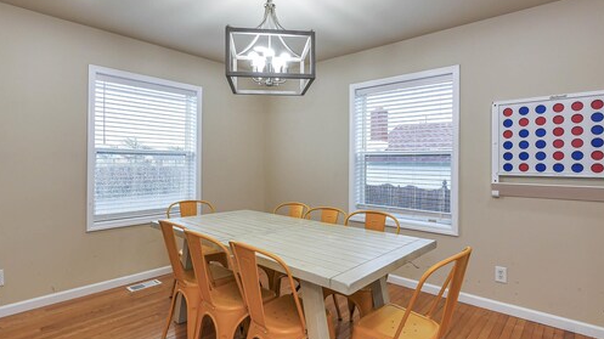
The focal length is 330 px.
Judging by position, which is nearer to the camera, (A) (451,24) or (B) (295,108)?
(A) (451,24)

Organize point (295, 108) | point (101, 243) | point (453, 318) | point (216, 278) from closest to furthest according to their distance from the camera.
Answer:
point (216, 278), point (453, 318), point (101, 243), point (295, 108)

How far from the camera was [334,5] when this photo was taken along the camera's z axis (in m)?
2.77

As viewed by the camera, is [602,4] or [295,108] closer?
[602,4]

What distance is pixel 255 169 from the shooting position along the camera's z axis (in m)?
4.79

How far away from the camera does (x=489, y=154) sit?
2980mm

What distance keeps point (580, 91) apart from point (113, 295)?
14.5 ft

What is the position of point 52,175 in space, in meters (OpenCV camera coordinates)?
(-2.28, 0.05, 3.05)

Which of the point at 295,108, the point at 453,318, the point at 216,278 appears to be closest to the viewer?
the point at 216,278

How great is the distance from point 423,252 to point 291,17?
2.27 m

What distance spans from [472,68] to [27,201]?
4.16 meters

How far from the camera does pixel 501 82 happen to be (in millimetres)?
2908

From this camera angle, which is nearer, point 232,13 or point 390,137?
point 232,13

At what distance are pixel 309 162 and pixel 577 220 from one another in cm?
277

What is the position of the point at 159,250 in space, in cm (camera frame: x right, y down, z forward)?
(-162, 93, 380)

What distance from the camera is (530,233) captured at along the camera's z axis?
2.77 metres

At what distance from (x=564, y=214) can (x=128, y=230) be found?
4057 millimetres

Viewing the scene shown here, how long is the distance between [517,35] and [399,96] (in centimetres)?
116

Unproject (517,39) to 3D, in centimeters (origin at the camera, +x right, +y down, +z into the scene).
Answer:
(185, -112, 282)

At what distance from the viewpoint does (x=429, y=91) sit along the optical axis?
11.0ft

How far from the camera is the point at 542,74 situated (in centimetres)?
271

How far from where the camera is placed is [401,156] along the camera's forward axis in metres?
3.60

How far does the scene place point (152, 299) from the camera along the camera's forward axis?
10.3 ft
